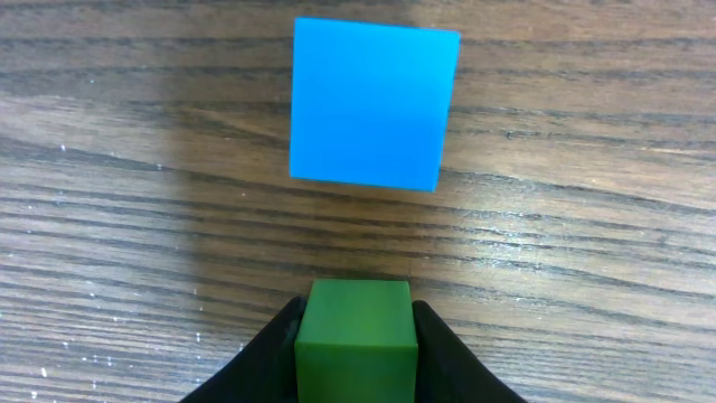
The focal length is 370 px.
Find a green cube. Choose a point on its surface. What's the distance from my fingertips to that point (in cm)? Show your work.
Where the fingertips would meet: pixel (357, 318), depth ≈ 9.9 cm
Green cube: pixel (356, 340), depth ≈ 7.7 cm
Forward = object depth - fingertip depth = 7.7 - 9.9 = -2.2 cm
Right of the fingertips ≈ 0.0 cm
Down from the fingertips ≈ -0.2 cm
Straight-line distance = sqrt(forward^2 + right^2 + down^2) = sqrt((-2.2)^2 + 0.0^2 + (-0.2)^2) = 2.2 cm
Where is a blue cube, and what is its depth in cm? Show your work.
Pixel: (374, 71)
Opposite edges: (363, 183), (378, 25)
Size in the image = sqrt((378 - 363)^2 + (183 - 25)^2) = 159 px
Real size ≈ 2.6 cm
Distance from the camera = focal length * real size / size in the image = 370 * 2.6 / 159 = 6.1 cm
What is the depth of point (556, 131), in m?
0.087
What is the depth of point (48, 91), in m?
0.088
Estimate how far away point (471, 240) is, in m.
0.096
